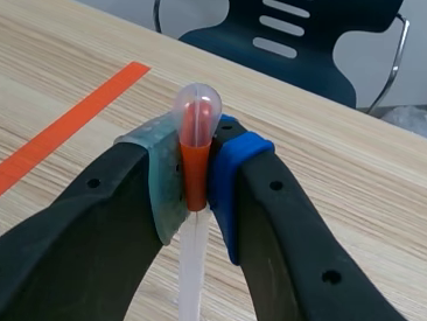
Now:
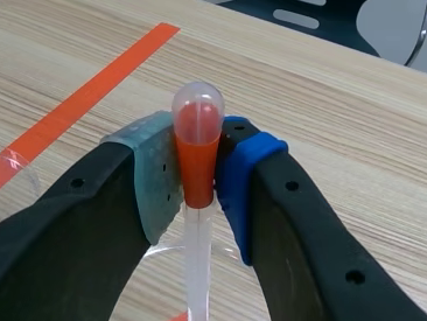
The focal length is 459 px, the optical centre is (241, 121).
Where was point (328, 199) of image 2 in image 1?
hidden
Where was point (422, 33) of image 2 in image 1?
[394, 69]
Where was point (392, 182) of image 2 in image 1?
[338, 231]
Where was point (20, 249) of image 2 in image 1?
on the gripper
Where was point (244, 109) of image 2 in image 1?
hidden
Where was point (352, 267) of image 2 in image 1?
on the gripper
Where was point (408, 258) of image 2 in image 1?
hidden
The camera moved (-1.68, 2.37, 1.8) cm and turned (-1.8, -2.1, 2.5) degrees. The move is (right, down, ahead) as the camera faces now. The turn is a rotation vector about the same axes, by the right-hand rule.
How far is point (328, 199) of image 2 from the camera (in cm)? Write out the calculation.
Match in image 1: hidden, so can't triangulate
Estimated depth ≈ 28.2 cm
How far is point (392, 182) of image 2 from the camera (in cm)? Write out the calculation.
Match in image 1: (338, 231)
Lens distortion: small
With the camera's turn undone = (338, 231) rotated by (1.8, 2.1, -2.5) degrees = (359, 212)
Shift in x = 359 - 392 = -33 px
Pixels from centre = 359 - 241 = 118 px
Depth = (focal length * move right - pixels from centre * move ahead) / shift = (459 * (-1.68) - 118 * 1.8) / (-33) = (-771.12 - 212.4) / (-33) = -983.52 / (-33) = 29.8 cm
